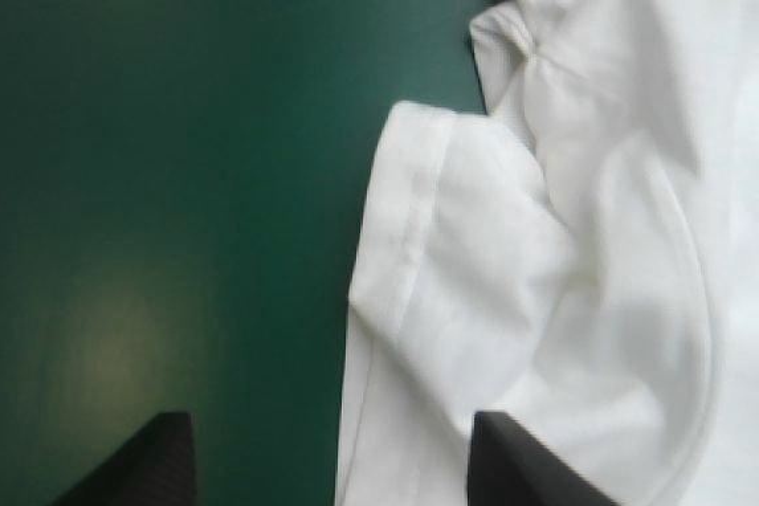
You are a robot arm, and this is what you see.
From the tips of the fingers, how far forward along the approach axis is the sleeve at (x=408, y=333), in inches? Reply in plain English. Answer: The fingertips would draw even with the sleeve at (x=408, y=333) after a forward move of 4.2 inches.
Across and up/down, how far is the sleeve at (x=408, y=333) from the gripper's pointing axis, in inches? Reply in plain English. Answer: To center the sleeve at (x=408, y=333) on the tool axis, the gripper moves 1.1 inches right and 1.0 inches down.
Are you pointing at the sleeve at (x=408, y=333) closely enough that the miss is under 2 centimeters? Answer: no
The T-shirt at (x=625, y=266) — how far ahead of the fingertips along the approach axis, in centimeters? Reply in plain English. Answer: The approach depth from the fingertips to the T-shirt at (x=625, y=266) is about 9.4 centimeters.
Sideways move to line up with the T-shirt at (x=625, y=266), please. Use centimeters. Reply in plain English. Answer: Laterally, the T-shirt at (x=625, y=266) lies away from the gripper tips by 9.3 centimeters right.
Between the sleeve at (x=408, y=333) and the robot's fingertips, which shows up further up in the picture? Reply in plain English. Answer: In the picture, the sleeve at (x=408, y=333) appears further up.
